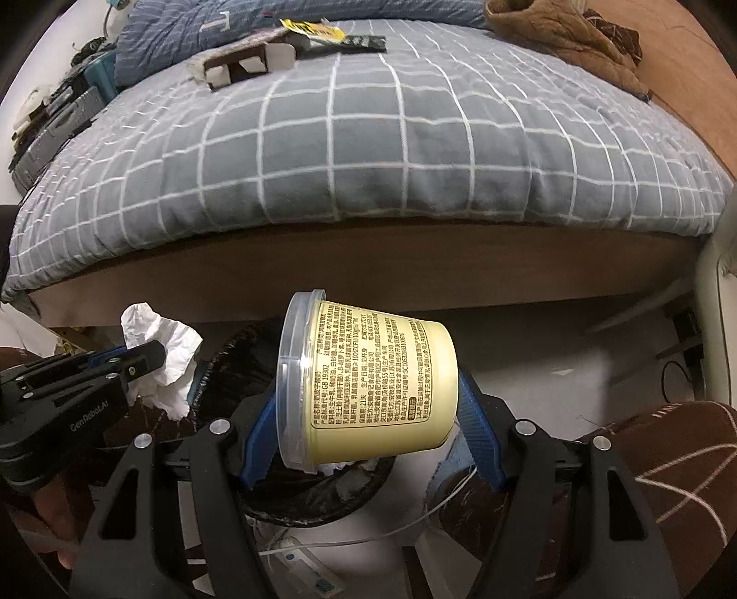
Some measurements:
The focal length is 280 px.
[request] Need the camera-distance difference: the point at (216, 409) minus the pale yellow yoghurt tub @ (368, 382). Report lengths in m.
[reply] 0.248
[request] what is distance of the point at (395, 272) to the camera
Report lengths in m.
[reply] 0.292
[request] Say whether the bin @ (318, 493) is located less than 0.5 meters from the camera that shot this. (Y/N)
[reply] Y
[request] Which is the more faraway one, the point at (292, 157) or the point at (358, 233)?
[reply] point at (358, 233)
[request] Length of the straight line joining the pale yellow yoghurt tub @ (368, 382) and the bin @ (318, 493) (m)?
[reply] 0.354
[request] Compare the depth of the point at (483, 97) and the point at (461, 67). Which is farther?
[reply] point at (461, 67)
